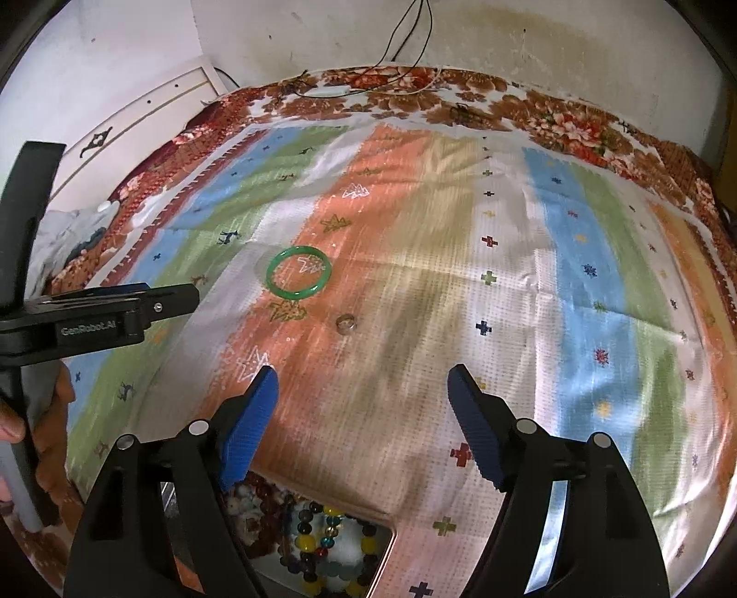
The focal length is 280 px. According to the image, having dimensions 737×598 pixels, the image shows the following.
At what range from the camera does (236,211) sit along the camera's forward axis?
386 mm

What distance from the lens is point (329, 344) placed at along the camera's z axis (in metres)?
0.250

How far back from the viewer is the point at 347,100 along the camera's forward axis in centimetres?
65.0

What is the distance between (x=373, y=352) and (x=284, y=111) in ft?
2.557

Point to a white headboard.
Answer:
(134, 120)

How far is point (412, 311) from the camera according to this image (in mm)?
261

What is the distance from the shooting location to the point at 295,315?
0.272m

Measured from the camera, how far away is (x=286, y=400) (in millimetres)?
221

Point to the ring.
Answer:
(346, 323)

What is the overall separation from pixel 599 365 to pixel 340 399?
0.831 feet

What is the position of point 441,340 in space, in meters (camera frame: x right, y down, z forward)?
(0.065, 0.034, 0.241)

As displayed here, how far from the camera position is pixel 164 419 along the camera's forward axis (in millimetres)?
203

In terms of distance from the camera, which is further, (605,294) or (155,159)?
(155,159)

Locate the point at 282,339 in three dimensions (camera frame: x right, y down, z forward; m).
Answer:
(-0.080, 0.036, 0.256)

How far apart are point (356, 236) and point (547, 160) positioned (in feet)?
1.434

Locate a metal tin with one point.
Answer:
[384,549]

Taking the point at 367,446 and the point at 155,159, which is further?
the point at 155,159

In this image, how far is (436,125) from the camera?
52.1cm

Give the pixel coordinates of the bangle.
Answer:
(298, 273)

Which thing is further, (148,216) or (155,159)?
(155,159)
